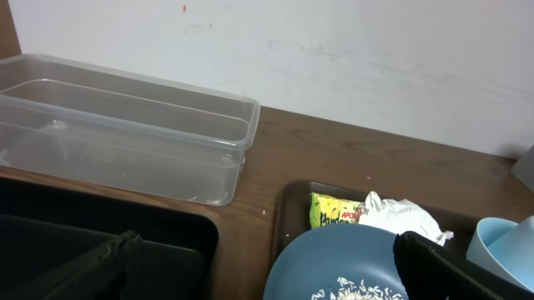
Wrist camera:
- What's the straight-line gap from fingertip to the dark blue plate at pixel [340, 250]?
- 21.3 cm.
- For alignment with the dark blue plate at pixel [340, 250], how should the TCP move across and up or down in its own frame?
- Right by 7.5 cm and down by 14.5 cm.
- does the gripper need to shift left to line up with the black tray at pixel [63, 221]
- Yes.
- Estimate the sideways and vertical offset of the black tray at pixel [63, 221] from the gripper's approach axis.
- Left by 20.3 cm and down by 10.7 cm.
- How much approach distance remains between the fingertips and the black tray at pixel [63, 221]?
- 13.7 cm.
